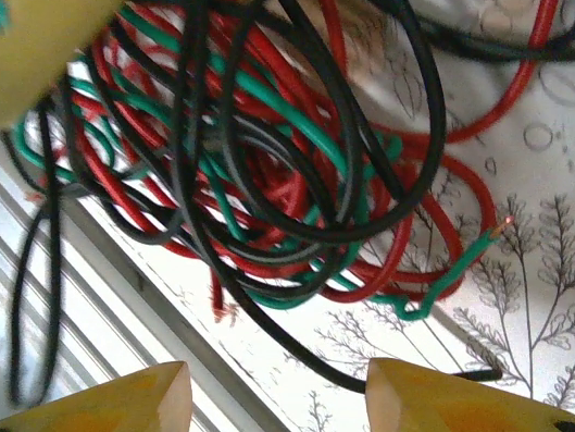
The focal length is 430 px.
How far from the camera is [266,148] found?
0.313 ft

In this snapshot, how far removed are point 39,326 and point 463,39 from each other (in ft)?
0.771

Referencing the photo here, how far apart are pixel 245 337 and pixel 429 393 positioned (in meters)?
0.095

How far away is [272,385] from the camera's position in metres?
0.160

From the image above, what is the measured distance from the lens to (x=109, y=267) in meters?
0.185

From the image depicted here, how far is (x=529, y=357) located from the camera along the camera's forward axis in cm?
11.5

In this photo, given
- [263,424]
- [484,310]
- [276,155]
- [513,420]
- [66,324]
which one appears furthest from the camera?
[66,324]

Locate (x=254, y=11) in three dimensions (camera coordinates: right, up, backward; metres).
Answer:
(-0.006, 0.039, -0.081)

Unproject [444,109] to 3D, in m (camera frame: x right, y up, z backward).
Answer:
(0.033, 0.022, -0.089)

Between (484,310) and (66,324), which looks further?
(66,324)

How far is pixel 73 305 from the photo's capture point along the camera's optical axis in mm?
199

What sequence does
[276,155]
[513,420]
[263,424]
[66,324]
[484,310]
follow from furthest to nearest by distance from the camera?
1. [66,324]
2. [263,424]
3. [484,310]
4. [276,155]
5. [513,420]

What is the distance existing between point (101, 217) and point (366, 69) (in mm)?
130

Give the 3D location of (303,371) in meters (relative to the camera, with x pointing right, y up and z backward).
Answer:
(0.006, -0.055, -0.151)

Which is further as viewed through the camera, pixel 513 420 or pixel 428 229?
pixel 428 229

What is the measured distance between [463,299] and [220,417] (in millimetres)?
114

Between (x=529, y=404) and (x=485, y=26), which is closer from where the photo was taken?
(x=529, y=404)

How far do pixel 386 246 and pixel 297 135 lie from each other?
47 millimetres

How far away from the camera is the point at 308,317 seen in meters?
0.143

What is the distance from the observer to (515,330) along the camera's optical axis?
115 millimetres

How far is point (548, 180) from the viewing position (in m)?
0.102

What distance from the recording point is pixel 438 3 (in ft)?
0.331
